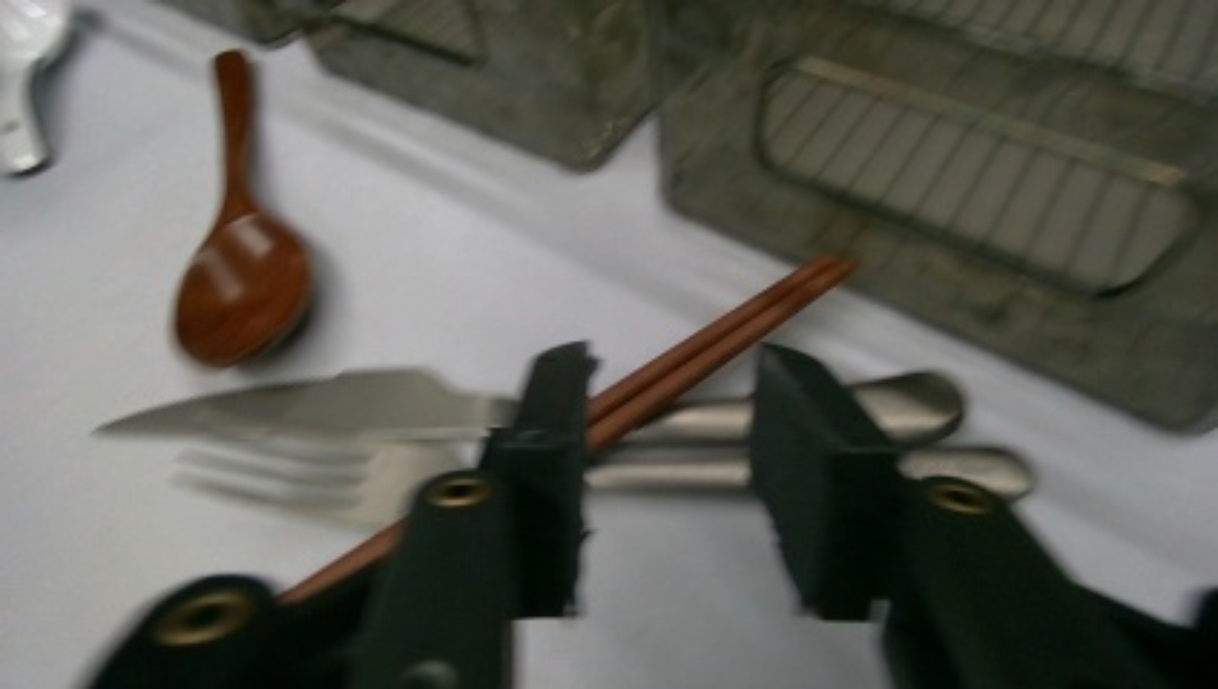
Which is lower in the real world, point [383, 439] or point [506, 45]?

Point [383, 439].

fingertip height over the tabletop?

4.4 centimetres.

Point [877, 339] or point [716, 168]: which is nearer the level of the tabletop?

Point [877, 339].

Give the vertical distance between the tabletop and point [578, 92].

2.9 centimetres.

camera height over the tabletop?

14.4 centimetres.

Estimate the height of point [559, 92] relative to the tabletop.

3.0 centimetres.

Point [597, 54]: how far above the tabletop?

3.7 centimetres.

